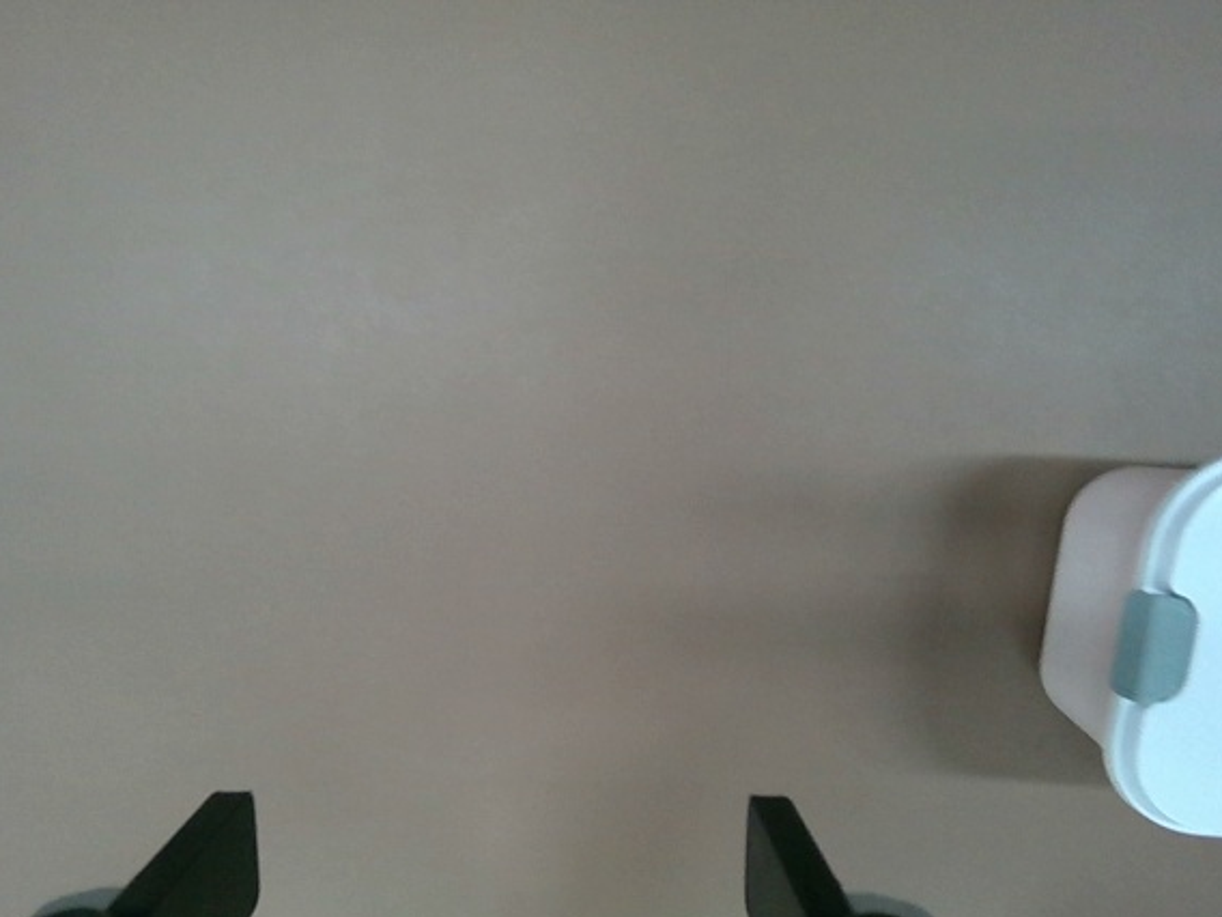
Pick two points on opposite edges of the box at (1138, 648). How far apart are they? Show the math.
Physical span ≈ 21.5 cm
Edge pixels: (1138, 468), (1138, 808)
Span in the image = 808 − 468 = 340 px
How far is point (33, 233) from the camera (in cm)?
61.7
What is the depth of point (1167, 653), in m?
0.481
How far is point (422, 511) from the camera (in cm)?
64.3
